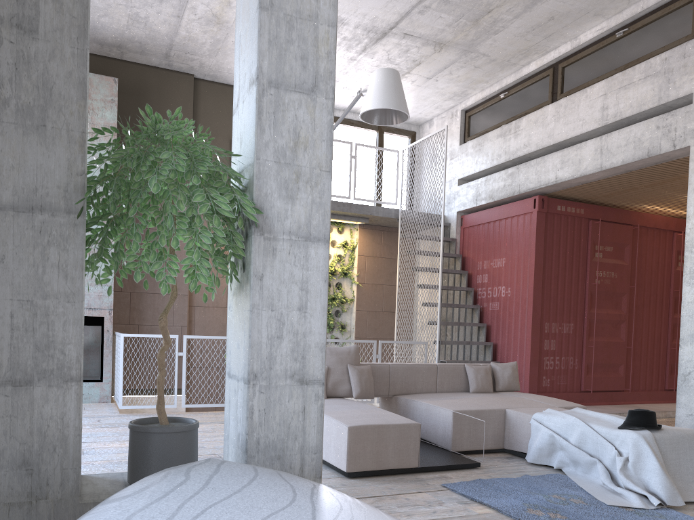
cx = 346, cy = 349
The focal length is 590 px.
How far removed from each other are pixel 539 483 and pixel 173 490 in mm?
3361

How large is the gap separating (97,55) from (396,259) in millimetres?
5844

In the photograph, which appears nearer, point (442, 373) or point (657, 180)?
point (442, 373)

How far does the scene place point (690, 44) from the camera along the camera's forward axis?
20.9 feet

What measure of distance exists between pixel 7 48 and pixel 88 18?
354 mm

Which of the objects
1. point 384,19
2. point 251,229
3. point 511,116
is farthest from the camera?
point 511,116

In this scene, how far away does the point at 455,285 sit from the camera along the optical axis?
1030 cm

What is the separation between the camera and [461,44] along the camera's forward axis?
8.16 meters

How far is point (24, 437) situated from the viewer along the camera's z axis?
251 centimetres

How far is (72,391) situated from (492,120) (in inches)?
345

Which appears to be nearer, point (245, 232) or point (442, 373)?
point (245, 232)

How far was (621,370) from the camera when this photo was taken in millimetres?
9466

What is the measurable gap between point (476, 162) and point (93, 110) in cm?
585

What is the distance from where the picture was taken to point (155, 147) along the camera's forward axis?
2.96 meters

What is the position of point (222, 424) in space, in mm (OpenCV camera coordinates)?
(-1444, 876, 6898)

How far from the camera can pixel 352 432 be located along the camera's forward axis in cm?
458

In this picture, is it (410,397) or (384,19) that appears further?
(384,19)

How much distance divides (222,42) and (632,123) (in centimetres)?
558

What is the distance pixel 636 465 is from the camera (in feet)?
14.3

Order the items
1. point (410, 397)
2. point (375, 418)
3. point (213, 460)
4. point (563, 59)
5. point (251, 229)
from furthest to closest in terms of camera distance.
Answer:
point (563, 59) → point (410, 397) → point (375, 418) → point (251, 229) → point (213, 460)

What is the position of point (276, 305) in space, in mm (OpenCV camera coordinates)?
(-347, -220, 2942)

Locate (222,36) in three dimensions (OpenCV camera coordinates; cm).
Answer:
(-171, -431, 819)

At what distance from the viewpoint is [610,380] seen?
9.36 m
